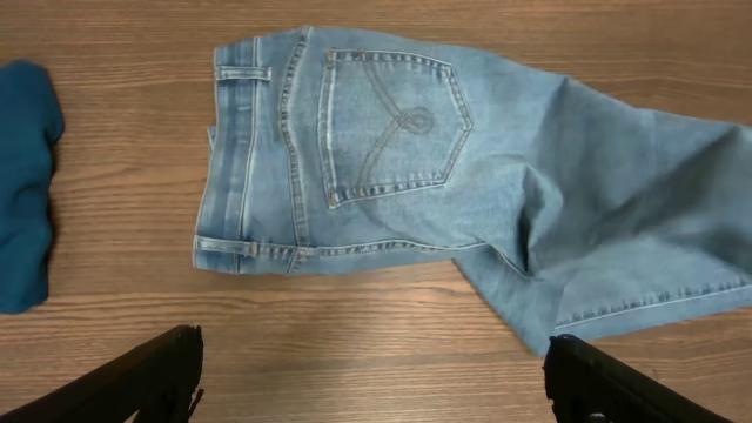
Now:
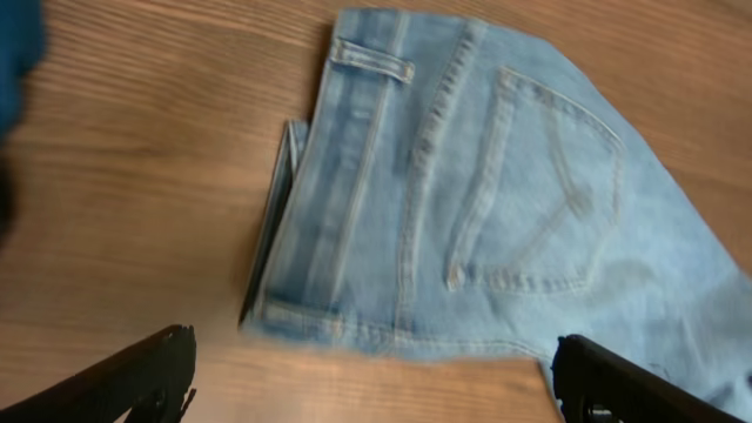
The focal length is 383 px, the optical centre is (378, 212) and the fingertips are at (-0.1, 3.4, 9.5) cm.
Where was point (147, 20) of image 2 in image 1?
[115, 93]
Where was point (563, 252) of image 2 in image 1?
[403, 160]
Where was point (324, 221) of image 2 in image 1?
[231, 180]
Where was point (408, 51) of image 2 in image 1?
[266, 60]
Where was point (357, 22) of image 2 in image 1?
[227, 52]
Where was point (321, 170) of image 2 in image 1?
[225, 150]
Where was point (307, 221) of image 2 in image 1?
[220, 183]
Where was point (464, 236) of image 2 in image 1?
[324, 167]
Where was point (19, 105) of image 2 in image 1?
[53, 160]
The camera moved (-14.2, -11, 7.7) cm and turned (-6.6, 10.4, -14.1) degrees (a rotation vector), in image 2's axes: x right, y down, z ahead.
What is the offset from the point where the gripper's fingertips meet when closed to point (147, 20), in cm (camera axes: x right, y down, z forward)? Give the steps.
Match in image 1: (115, 93)
Lens distortion: small
Without the rotation = (115, 93) rotated by (6.6, -10.4, 14.1) degrees = (31, -66)
Shift in x = 31 - 147 = -116 px
Pixels from centre = 31 - 378 = -347 px
Depth = (focal length · move right - pixels from centre · move ahead) / shift = (383 · (-14.2) - (-347) · 7.7) / (-116) = (-5438.6 - (-2671.9)) / (-116) = -2766.7 / (-116) = 23.9 cm
Right of the camera ≈ -14.6 cm
Down from the camera ≈ -12.2 cm
Offset = (right, down, depth) - fingertips = (-14.6, -12.2, 23.9) - (-0.1, 3.4, 9.5) = (-14.5, -15.6, 14.4) cm
Between the fingers? no
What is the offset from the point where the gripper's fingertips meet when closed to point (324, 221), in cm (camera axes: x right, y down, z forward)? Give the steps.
Match in image 1: (231, 180)
Lens distortion: small
Without the rotation = (231, 180) rotated by (6.6, -10.4, 14.1) degrees = (160, 82)
Shift in x = 160 - 324 = -164 px
Pixels from centre = 160 - 378 = -218 px
Depth = (focal length · move right - pixels from centre · move ahead) / shift = (383 · (-14.2) - (-218) · 7.7) / (-164) = (-5438.6 - (-1678.6)) / (-164) = -3760 / (-164) = 22.9 cm
Right of the camera = (x - centre x) · depth / focal length = (324 - 378) · 22.9 / 383 = -3.2 cm
Down from the camera = (y - centre y) · depth / focal length = (221 - 212) · 22.9 / 383 = 0.5 cm
Offset = (right, down, depth) - fingertips = (-3.2, 0.5, 22.9) - (-0.1, 3.4, 9.5) = (-3.1, -2.9, 13.4) cm
Between the fingers? no
